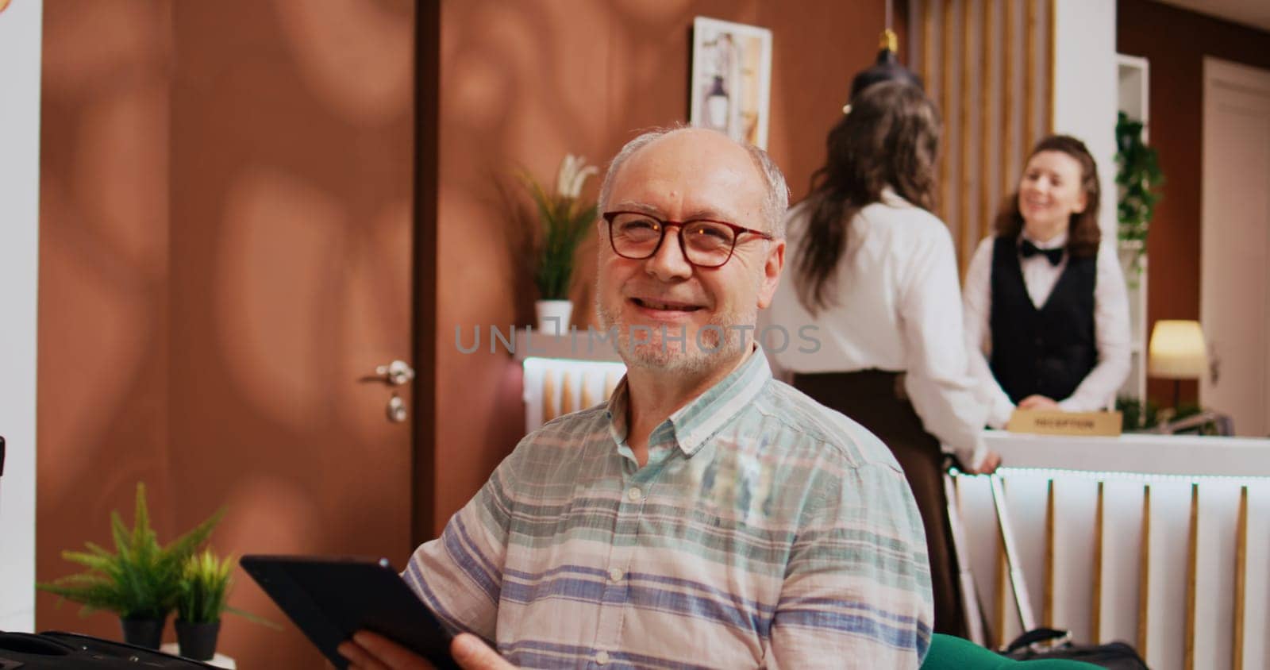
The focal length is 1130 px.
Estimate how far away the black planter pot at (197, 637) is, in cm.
228.5
